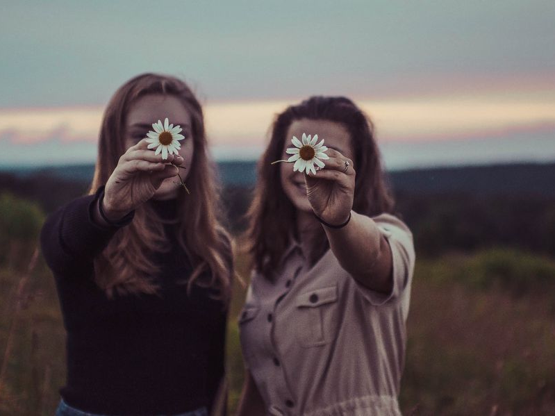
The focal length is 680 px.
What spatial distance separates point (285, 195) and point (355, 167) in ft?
1.05

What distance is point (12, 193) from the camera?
1064cm

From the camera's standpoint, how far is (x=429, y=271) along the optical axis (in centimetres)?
1420

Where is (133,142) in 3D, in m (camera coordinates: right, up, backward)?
(-0.49, 0.22, -2.34)

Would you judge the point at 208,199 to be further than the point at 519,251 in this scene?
No

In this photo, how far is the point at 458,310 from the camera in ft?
24.9

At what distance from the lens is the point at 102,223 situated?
1.96m

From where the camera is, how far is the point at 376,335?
7.36ft

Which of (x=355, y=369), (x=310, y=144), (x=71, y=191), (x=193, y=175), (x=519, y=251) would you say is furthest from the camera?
(x=519, y=251)

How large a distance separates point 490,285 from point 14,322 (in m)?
11.7

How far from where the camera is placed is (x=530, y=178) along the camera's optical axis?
4817 cm

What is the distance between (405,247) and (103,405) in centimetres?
113

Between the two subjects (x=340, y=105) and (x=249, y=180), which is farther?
(x=249, y=180)

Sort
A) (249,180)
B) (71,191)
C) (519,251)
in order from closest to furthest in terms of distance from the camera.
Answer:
(249,180)
(71,191)
(519,251)

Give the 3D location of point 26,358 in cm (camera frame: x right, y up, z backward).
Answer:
(-154, -92, -427)

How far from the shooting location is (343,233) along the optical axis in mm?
1920

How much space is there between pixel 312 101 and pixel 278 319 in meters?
0.79

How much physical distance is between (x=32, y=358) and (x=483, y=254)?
14.9 metres

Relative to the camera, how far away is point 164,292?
2.37 m

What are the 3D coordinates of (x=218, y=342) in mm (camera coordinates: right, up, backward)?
(-222, -508, -2586)

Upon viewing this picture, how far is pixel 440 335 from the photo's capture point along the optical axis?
6.56 meters

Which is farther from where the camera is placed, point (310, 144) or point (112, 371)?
point (112, 371)

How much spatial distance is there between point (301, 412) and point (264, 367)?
23 centimetres
